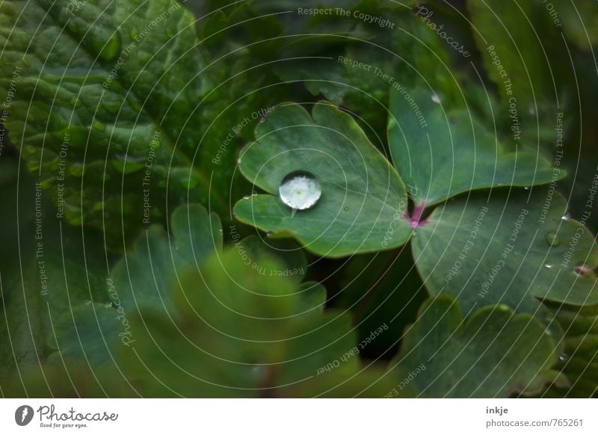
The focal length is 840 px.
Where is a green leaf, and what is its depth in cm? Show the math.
Position in the image: (238, 335)
Edges: (134, 344), (350, 326)
Size in the image = √((350 − 134)² + (344 − 326)²) = 217 px
Real size ≈ 2.8 cm
Depth = focal length × real size ÷ size in the image = 840 × 2.8 ÷ 217 = 10.8 cm
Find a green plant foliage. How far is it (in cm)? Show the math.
Position in the image: (338, 176)
Edges: (256, 133), (405, 241)
Size in the image = √((405 − 256)² + (241 − 133)²) = 184 px
Real size ≈ 2.4 cm
Depth = focal length × real size ÷ size in the image = 840 × 2.4 ÷ 184 = 11.0 cm
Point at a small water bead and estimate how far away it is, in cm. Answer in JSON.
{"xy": [300, 190], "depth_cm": 11.0}
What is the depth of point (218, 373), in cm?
10.8
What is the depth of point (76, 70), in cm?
10.9
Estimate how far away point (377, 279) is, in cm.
11.1
